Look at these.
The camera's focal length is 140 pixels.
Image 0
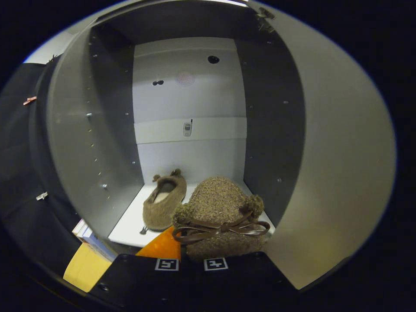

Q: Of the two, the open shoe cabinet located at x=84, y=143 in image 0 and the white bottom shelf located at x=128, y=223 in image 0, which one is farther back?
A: white bottom shelf
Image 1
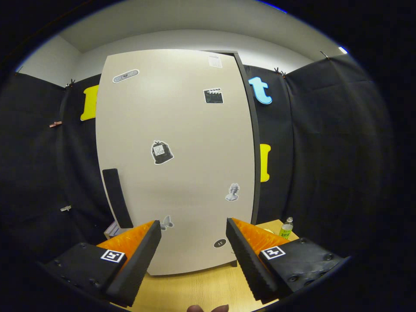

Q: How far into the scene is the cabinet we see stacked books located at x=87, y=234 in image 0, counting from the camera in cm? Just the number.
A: 23.7
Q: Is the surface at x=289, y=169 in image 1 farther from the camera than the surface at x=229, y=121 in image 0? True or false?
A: True.
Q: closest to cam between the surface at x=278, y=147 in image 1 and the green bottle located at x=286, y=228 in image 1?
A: green bottle located at x=286, y=228 in image 1
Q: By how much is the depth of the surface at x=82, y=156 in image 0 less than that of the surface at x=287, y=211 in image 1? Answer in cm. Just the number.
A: 91.7
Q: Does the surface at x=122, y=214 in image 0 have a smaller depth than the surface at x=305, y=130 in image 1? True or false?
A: True.
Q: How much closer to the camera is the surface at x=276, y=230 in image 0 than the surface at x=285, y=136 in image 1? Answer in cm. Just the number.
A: 83.4
